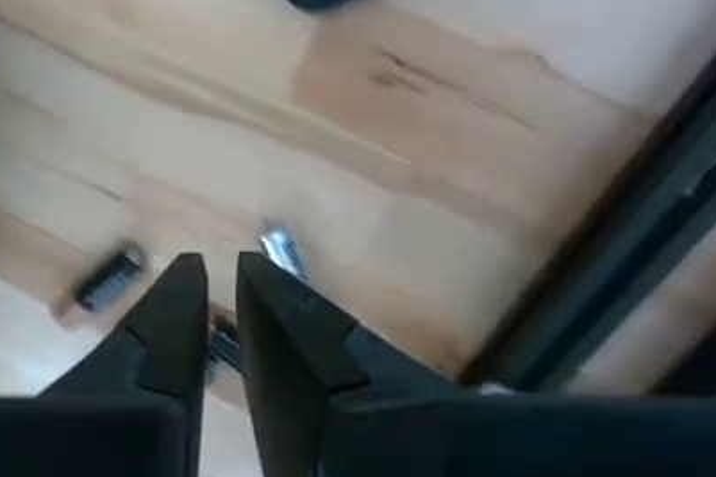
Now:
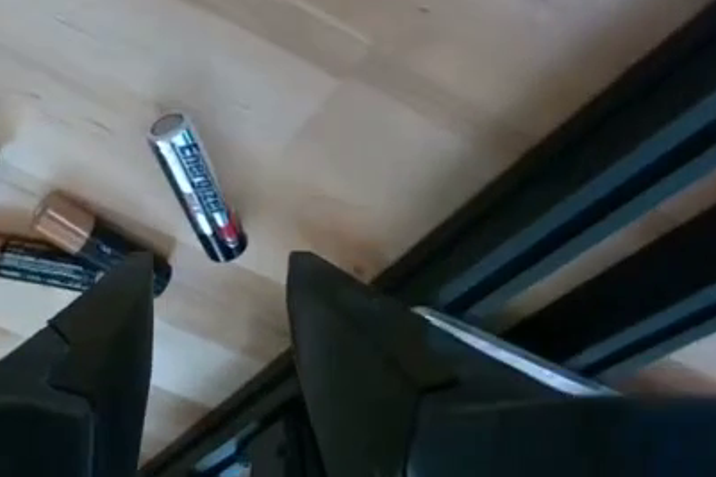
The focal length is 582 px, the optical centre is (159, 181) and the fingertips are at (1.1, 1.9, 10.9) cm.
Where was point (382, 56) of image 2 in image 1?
[427, 177]
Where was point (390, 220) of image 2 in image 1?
[458, 311]
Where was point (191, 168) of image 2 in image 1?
[289, 260]
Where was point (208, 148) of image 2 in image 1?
[303, 249]
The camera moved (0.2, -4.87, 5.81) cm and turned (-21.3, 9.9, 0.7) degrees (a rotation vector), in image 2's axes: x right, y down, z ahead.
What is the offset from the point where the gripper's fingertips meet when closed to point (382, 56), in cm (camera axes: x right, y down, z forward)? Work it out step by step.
In image 1: (427, 177)
Lens distortion: small
Corrected for the turn = (427, 177) rotated by (21.3, -9.9, -0.7) degrees = (326, -46)
Disparity in y = -46 - 56 = -102 px
Pixels from centre = -46 - 181 = -227 px
Depth = (focal length * move down - pixels from centre * move ahead) / disparity = (582 * (-4.87) - (-227) * 5.81) / (-102) = (-2834.34 - (-1318.87)) / (-102) = -1515.47 / (-102) = 14.9 cm
Right of the camera = (x - centre x) * depth / focal length = (382 - 159) * 14.9 / 582 = 5.7 cm
Down from the camera = (y - centre y) * depth / focal length = (56 - 181) * 14.9 / 582 = -3.2 cm
From the fingertips = (right, down, depth) - fingertips = (5.7, -3.2, 14.9) - (1.1, 1.9, 10.9) = (4.6, -5.1, 4.0) cm
Is that point where the fingertips would close? no
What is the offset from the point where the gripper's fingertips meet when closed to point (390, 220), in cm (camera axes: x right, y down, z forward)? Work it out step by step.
In image 1: (458, 311)
Lens distortion: small
Corrected for the turn = (458, 311) rotated by (21.3, -9.9, -0.7) degrees = (337, 87)
Disparity in y = 87 - 220 = -133 px
Pixels from centre = 87 - 181 = -94 px
Depth = (focal length * move down - pixels from centre * move ahead) / disparity = (582 * (-4.87) - (-94) * 5.81) / (-133) = (-2834.34 - (-546.14)) / (-133) = -2288.2 / (-133) = 17.2 cm
Right of the camera = (x - centre x) * depth / focal length = (390 - 159) * 17.2 / 582 = 6.8 cm
Down from the camera = (y - centre y) * depth / focal length = (220 - 181) * 17.2 / 582 = 1.2 cm
From the fingertips = (right, down, depth) - fingertips = (6.8, 1.2, 17.2) - (1.1, 1.9, 10.9) = (5.7, -0.7, 6.3) cm
Is that point where the fingertips would close? no
